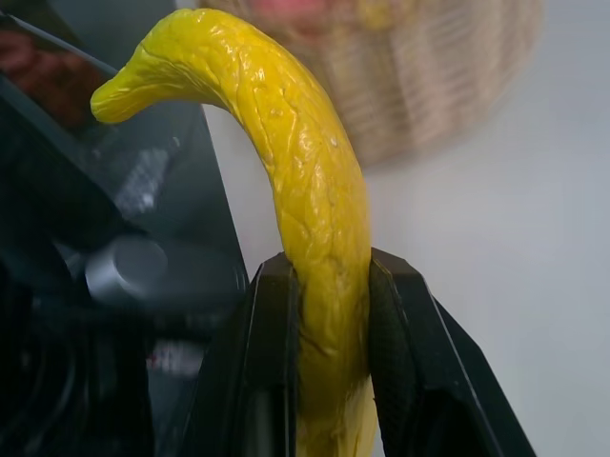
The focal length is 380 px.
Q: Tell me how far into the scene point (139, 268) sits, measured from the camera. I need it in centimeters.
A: Its depth is about 47.0 cm.
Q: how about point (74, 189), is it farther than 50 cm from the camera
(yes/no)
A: Yes.
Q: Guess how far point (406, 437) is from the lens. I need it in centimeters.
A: The depth is 6.3 cm.
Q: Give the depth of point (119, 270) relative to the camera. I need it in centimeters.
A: It's 44.8 cm away.
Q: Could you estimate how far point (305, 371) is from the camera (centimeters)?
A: Looks like 7.6 cm.
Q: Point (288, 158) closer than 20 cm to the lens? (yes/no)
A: Yes.
